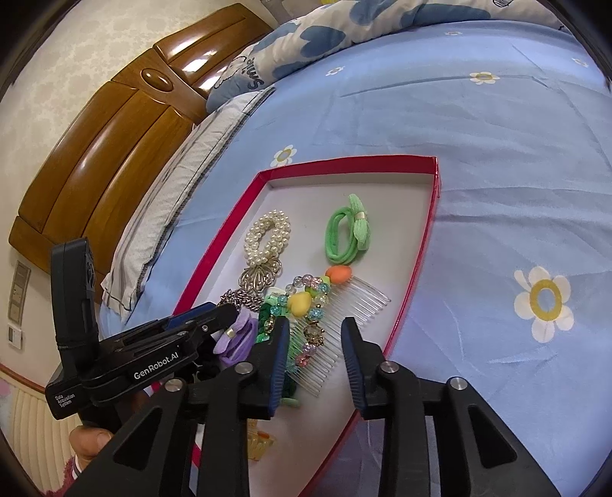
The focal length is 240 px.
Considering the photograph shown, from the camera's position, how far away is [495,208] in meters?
0.127

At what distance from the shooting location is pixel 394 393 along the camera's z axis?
0.207 feet

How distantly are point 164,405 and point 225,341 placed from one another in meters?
0.134

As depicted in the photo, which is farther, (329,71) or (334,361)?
(329,71)

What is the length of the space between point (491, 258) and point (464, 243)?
2.2 centimetres

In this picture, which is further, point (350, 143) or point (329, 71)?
point (329, 71)

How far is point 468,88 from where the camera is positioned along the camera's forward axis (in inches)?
7.19

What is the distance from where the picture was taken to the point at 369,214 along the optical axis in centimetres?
18.6

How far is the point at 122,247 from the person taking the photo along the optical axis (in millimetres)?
467

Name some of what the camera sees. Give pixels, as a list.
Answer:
- beaded bracelet (314, 333)
- wooden headboard (115, 126)
- clear comb (356, 302)

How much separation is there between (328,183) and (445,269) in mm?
147

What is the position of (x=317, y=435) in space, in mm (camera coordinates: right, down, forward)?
(4, 109, 119)

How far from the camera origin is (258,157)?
36.4 centimetres

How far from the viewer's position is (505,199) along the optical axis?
124mm

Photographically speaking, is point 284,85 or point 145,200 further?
point 145,200

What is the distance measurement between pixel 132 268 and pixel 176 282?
202 mm

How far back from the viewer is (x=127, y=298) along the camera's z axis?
0.388 metres

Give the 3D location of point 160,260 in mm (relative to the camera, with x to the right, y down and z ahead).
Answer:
(-307, -4, 411)
